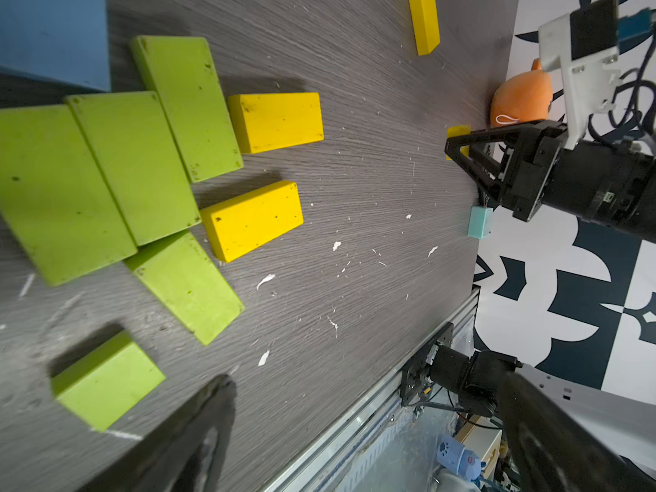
how to center the jaws on the bigger yellow block at (425, 21)? left or right, up or down, how much
In inches, please.
=> right: 2.6, up: 5.6
Vertically, in the gripper's view, how far is the small yellow block at (246, 221) from the jaws' center line? In inches, please.
=> up: 0.8
Looking at the gripper, is the small yellow block at (246, 221) off to its left or its right?
=> left
would 1 in of forward travel leave the gripper short of the small yellow block at (246, 221)
=> yes
